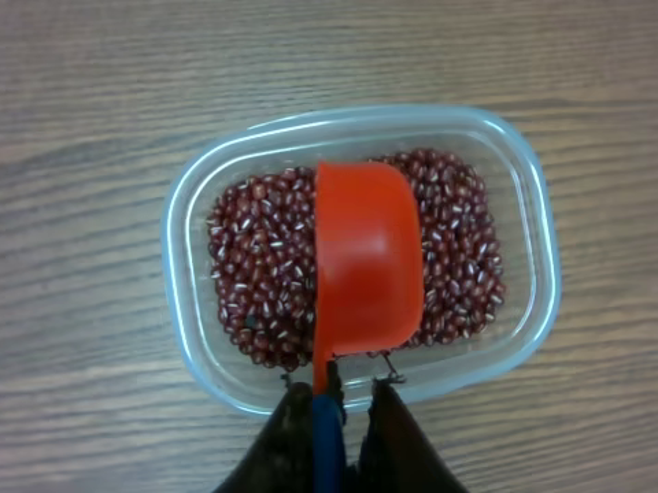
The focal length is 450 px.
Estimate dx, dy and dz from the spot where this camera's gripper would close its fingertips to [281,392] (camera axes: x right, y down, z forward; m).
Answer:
(-0.024, 0.025, 0.089)

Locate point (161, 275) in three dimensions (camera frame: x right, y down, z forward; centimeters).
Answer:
(-8.9, 1.6, 24.2)

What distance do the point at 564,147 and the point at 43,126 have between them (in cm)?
29.4

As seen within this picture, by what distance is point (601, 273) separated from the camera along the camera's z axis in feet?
0.857

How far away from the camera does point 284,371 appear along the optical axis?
0.674ft

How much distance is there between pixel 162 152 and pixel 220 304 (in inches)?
3.83

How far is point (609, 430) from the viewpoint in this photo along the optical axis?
259 mm

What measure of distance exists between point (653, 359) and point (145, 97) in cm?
33.5

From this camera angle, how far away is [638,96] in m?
0.267

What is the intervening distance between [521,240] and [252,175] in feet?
0.404

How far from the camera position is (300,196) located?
0.670 ft

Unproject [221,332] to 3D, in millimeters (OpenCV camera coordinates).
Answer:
(-46, 37, 195)

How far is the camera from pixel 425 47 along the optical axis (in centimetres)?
25.7

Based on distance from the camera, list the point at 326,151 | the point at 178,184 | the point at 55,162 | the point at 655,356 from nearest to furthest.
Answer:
1. the point at 178,184
2. the point at 326,151
3. the point at 55,162
4. the point at 655,356

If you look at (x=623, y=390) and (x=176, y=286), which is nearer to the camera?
(x=176, y=286)

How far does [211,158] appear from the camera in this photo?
6.81 inches

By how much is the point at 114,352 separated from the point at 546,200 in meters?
0.225

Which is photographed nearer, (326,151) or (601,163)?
(326,151)

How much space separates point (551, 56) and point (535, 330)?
0.179 meters

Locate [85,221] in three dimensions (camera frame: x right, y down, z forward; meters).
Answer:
(-0.128, -0.013, 0.240)

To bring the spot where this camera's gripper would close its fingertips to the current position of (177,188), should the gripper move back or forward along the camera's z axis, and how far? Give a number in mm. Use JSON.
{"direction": "forward", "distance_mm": 75}

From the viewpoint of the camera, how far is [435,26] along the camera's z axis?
0.847ft

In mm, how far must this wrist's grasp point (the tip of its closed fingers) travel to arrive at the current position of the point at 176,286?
99

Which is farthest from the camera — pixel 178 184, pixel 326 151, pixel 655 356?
pixel 655 356

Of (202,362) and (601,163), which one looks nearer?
(202,362)

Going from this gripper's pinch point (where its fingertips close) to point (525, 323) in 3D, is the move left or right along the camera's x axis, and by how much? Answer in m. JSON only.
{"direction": "right", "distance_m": 0.079}

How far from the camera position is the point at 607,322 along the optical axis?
0.261 m
